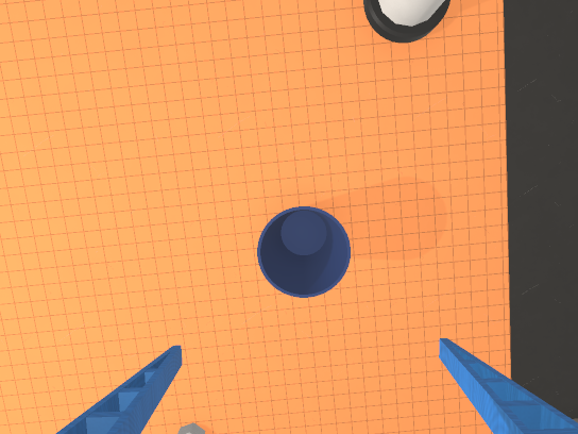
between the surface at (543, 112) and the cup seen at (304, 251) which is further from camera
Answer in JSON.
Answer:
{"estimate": "surface at (543, 112)"}
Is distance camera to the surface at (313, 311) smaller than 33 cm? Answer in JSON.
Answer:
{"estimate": false}
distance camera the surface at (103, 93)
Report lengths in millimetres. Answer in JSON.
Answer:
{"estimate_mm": 406}
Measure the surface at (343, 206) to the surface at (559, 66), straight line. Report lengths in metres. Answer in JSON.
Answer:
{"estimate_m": 1.232}
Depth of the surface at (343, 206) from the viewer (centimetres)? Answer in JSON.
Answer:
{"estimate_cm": 41.4}
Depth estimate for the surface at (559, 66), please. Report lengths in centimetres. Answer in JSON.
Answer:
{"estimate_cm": 114.8}
